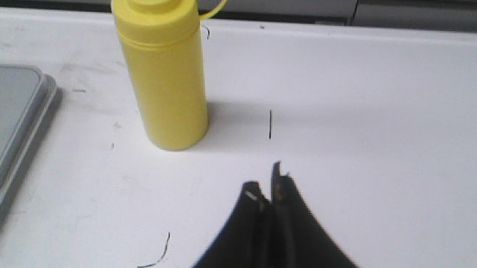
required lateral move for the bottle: Left.
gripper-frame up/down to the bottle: 23mm up.
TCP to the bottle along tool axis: 198mm.
